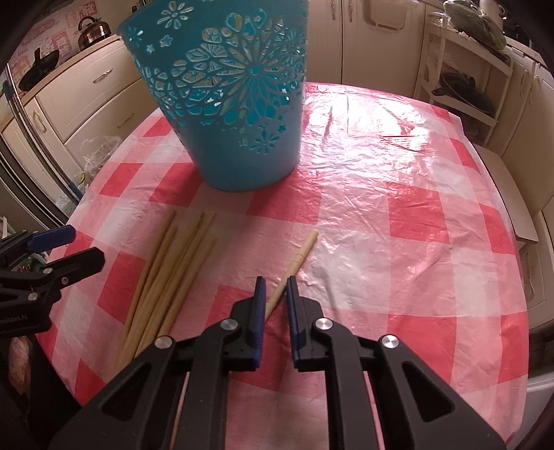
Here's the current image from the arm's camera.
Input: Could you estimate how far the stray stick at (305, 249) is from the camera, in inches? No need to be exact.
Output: 6 inches.
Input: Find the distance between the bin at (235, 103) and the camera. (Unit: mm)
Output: 105 millimeters.
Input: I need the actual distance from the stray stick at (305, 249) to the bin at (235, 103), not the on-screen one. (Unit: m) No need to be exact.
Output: 0.10 meters.
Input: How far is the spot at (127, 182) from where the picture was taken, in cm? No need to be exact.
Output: 21 centimeters.
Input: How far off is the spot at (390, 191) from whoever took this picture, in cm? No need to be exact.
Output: 16 centimeters.
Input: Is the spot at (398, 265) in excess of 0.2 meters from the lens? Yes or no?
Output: No.
